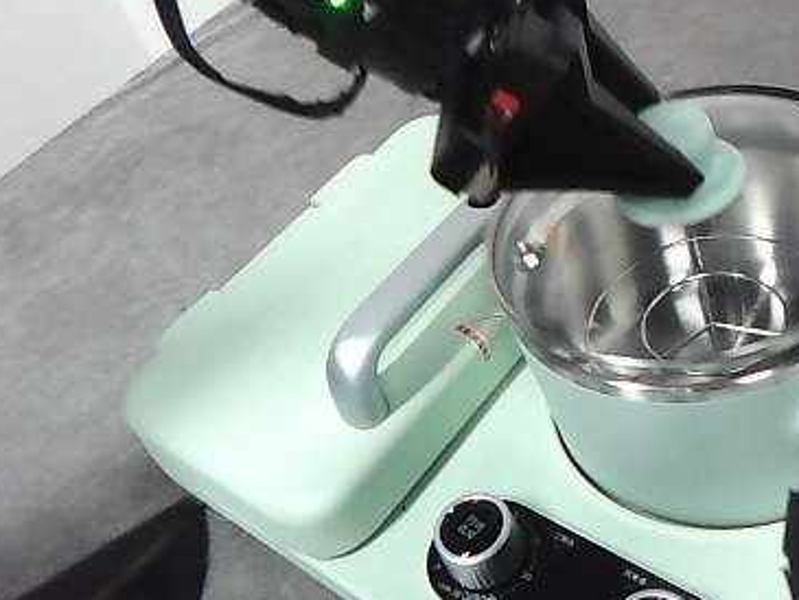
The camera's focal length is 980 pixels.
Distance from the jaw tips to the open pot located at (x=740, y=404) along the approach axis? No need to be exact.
8 inches forward.
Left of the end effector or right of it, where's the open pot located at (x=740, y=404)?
That's right.
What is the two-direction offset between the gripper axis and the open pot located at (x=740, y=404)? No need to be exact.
The gripper should go 3 inches right and 3 inches down.
